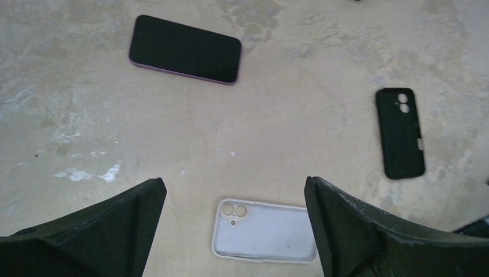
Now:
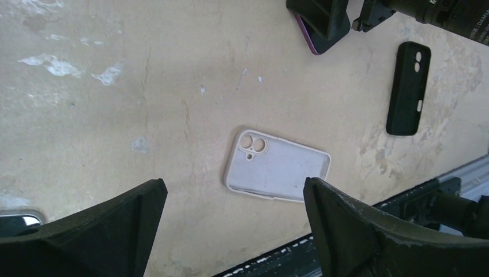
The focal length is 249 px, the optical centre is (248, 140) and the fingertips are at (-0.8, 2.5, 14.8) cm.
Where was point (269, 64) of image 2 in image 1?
[239, 140]
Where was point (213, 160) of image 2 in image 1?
[200, 229]
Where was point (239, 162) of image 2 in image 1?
[224, 229]
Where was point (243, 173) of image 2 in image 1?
[229, 238]
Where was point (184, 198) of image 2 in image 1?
[178, 266]
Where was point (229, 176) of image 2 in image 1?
[216, 243]
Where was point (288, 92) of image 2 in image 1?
[262, 160]
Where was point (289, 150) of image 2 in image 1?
[271, 212]
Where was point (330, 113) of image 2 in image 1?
[311, 171]
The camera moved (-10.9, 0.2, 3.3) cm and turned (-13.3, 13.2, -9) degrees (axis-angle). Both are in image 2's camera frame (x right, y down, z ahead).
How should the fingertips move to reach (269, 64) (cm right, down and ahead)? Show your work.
Match in image 1: (239, 140)
Lens distortion: small
Without the rotation = (239, 140) rotated by (13.3, -13.2, 9) degrees = (184, 74)
Shift in x = 184 - 269 = -85 px
Pixels from centre = 184 - 248 = -64 px
Depth = (focal length * move right - pixels from centre * move ahead) / shift = (249 * (-10.9) - (-64) * 3.3) / (-85) = (-2714.1 - (-211.2)) / (-85) = -2502.9 / (-85) = 29.4 cm
Right of the camera = (x - centre x) * depth / focal length = (269 - 248) * 29.4 / 249 = 2.5 cm
Down from the camera = (y - centre y) * depth / focal length = (64 - 140) * 29.4 / 249 = -9.0 cm
Offset = (right, down, depth) - fingertips = (2.5, -9.0, 29.4) - (-0.8, 2.5, 14.8) = (3.3, -11.5, 14.6) cm
Between the fingers? no
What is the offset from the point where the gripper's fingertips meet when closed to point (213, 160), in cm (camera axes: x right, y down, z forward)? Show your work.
Match in image 1: (200, 229)
Lens distortion: small
Without the rotation = (200, 229) rotated by (13.3, -13.2, 9) degrees = (131, 159)
Shift in x = 131 - 213 = -82 px
Pixels from centre = 131 - 248 = -117 px
Depth = (focal length * move right - pixels from centre * move ahead) / shift = (249 * (-10.9) - (-117) * 3.3) / (-82) = (-2714.1 - (-386.1)) / (-82) = -2328 / (-82) = 28.4 cm
Right of the camera = (x - centre x) * depth / focal length = (213 - 248) * 28.4 / 249 = -4.0 cm
Down from the camera = (y - centre y) * depth / focal length = (160 - 140) * 28.4 / 249 = 2.3 cm
Offset = (right, down, depth) - fingertips = (-4.0, 2.3, 28.4) - (-0.8, 2.5, 14.8) = (-3.2, -0.2, 13.6) cm
Between the fingers? no
